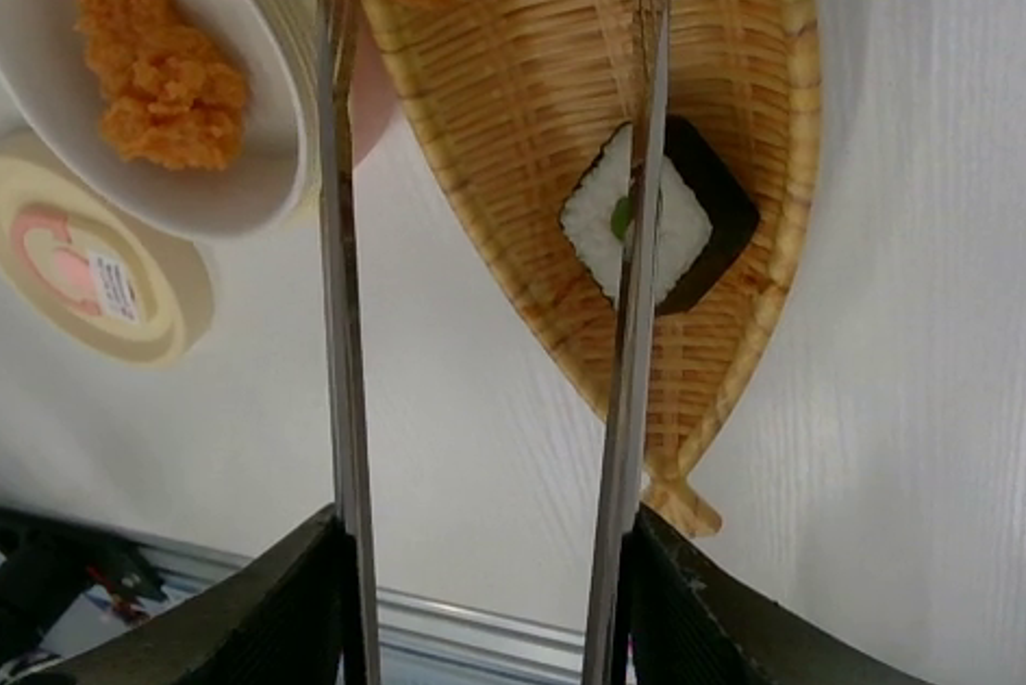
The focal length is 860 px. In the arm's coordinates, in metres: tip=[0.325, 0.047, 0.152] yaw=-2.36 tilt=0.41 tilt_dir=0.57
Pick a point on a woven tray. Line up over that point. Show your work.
Woven tray: at (514, 85)
Where the gripper would land: (682, 145)
Gap right in the image ≈ -0.047 m
Gap up in the image ≈ 0.014 m
Image right, in the arm's axes = (cos(yaw), sin(yaw)) = (cos(-2.36), sin(-2.36)) = (-0.710, -0.704)
Image up, in the arm's axes = (-sin(yaw), cos(yaw)) = (0.704, -0.710)
Move = gap right * image right + gap up * image up = -0.047 * (-0.710, -0.704) + 0.014 * (0.704, -0.710) = (0.043, 0.023) m
Target = tip + move = (0.325, 0.047) + (0.043, 0.023) = (0.368, 0.070) m
Distance to move = sqrt(0.043^2 + 0.023^2) = 0.049 m
Lined up before the move (within 0.02 m)? 0.049 >= 0.02, so no
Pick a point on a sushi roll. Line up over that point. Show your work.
Sushi roll: at (707, 227)
Where the gripper would land: (682, 145)
Gap right in the image ≈ 0.016 m
Gap up in the image ≈ 0.002 m
Image right, in the arm's axes = (cos(yaw), sin(yaw)) = (cos(-2.36), sin(-2.36)) = (-0.710, -0.704)
Image up, in the arm's axes = (-sin(yaw), cos(yaw)) = (0.704, -0.710)
Move = gap right * image right + gap up * image up = 0.016 * (-0.710, -0.704) + 0.002 * (0.704, -0.710) = (-0.010, -0.013) m
Target = tip + move = (0.325, 0.047) + (-0.010, -0.013) = (0.315, 0.034) m
Distance to move = sqrt((-0.010)^2 + (-0.013)^2) = 0.016 m
Lined up before the move (within 0.02 m)? 0.016 < 0.02, so yes
